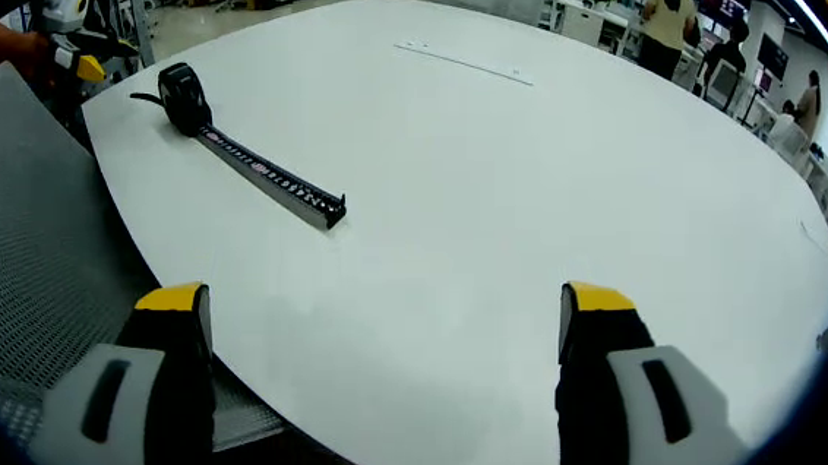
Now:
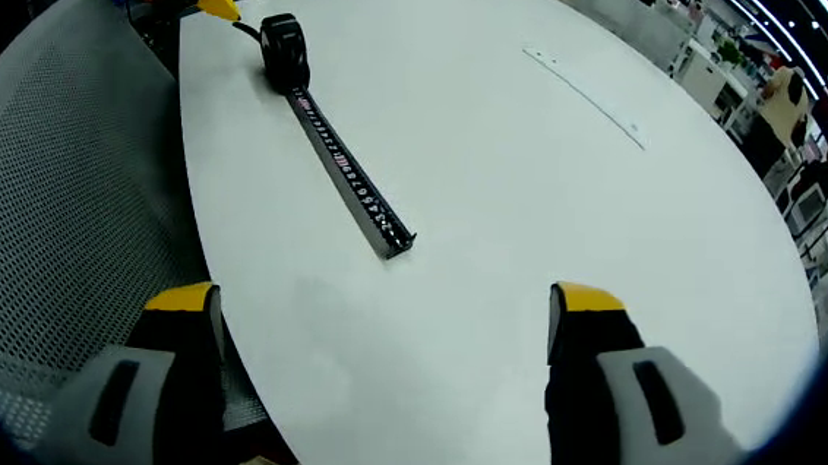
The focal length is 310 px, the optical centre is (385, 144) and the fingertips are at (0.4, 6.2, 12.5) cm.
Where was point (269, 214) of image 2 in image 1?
[209, 230]
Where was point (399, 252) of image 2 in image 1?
[336, 219]
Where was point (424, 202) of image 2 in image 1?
[344, 177]
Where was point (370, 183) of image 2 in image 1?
[290, 174]
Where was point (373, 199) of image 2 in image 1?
[297, 186]
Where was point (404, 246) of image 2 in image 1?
[338, 211]
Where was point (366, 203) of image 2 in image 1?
[292, 191]
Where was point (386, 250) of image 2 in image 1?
[325, 222]
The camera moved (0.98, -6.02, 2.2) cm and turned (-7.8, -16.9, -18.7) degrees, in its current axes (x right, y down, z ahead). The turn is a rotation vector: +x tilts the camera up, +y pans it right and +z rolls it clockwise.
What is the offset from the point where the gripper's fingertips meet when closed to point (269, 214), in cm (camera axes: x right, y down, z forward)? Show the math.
In image 1: (209, 230)
Lens distortion: large, but it has little effect on this depth
With the camera's turn undone = (209, 230) rotated by (7.8, 16.9, 18.7) degrees = (307, 140)
Disparity in y = 140 - 214 = -74 px
Pixels from centre = 140 - 144 = -4 px
Depth = (focal length * move down - pixels from centre * move ahead) / disparity = (310 * (-6.02) - (-4) * 2.2) / (-74) = (-1866.2 - (-8.8)) / (-74) = -1857.4 / (-74) = 25.1 cm
Right of the camera: about -10.0 cm
Down from the camera: about 6.1 cm
Offset = (right, down, depth) - fingertips = (-10.0, 6.1, 25.1) - (0.4, 6.2, 12.5) = (-10.4, -0.1, 12.6) cm
Between the fingers? no
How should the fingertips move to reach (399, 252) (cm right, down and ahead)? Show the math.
In image 1: (336, 219)
Lens distortion: small
With the camera's turn undone = (336, 219) rotated by (7.8, 16.9, 18.7) degrees = (413, 171)
Disparity in y = 171 - 252 = -81 px
Pixels from centre = 171 - 144 = 27 px
Depth = (focal length * move down - pixels from centre * move ahead) / disparity = (310 * (-6.02) - 27 * 2.2) / (-81) = (-1866.2 - 59.4) / (-81) = -1925.6 / (-81) = 23.8 cm
Right of the camera: about 1.1 cm
Down from the camera: about 8.7 cm
Offset = (right, down, depth) - fingertips = (1.1, 8.7, 23.8) - (0.4, 6.2, 12.5) = (0.7, 2.5, 11.3) cm
Between the fingers? no
